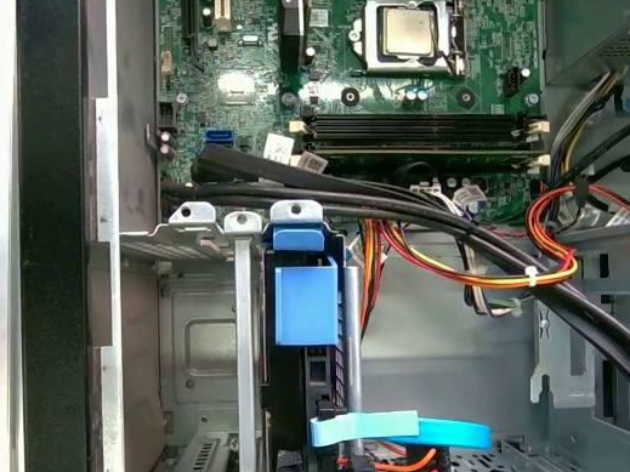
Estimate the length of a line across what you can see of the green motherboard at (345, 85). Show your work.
Actual span: about 24.4 cm
Endpoints: (159, 85), (539, 85)
Span in pixels = 539 - 159 = 380 px
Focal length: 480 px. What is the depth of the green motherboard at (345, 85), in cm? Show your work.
Distance from the camera = focal length * actual span / span in pixels = 480 * 24.4 / 380 = 30.8 cm
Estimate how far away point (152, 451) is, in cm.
26.4
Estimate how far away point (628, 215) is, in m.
0.27
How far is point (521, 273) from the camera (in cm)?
23.2
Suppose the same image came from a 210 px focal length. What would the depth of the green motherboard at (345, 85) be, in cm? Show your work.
Distance from the camera = focal length * actual span / span in pixels = 210 * 24.4 / 380 = 13.5 cm
